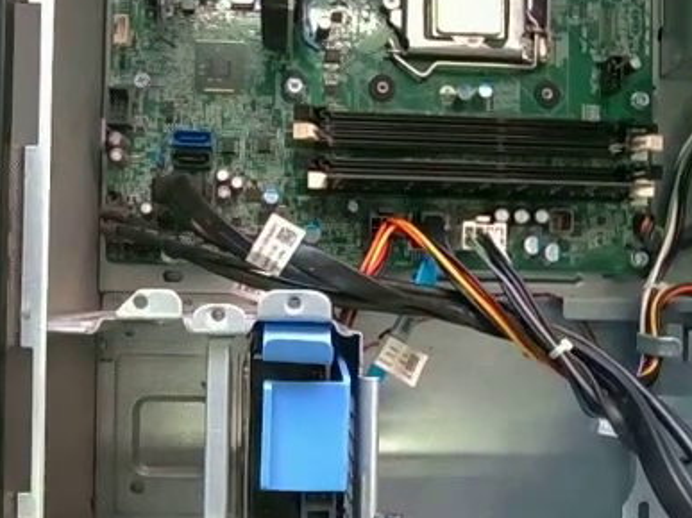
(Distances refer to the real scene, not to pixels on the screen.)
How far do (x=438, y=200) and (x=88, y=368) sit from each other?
0.543 ft

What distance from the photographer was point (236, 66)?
308 mm

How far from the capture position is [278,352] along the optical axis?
16.5cm

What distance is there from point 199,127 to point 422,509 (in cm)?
20.1

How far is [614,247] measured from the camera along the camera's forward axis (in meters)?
0.33

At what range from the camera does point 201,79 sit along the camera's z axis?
0.31 meters

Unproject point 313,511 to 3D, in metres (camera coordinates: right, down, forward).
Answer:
(-0.008, 0.062, 0.171)

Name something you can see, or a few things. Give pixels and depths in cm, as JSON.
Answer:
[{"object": "drive cage", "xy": [167, 456], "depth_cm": 31.0}]

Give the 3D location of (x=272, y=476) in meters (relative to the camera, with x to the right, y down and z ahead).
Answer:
(-0.017, 0.051, 0.165)

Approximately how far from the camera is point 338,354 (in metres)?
0.18

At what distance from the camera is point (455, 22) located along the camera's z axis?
12.46 inches

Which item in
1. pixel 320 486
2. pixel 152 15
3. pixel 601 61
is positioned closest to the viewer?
pixel 320 486

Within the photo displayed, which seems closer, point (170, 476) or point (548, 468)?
point (170, 476)

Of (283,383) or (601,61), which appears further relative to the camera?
(601,61)

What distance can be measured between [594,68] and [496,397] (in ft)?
0.52

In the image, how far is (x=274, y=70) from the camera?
0.31 metres

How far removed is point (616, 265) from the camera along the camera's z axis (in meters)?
0.33

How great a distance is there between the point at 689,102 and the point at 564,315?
118 millimetres
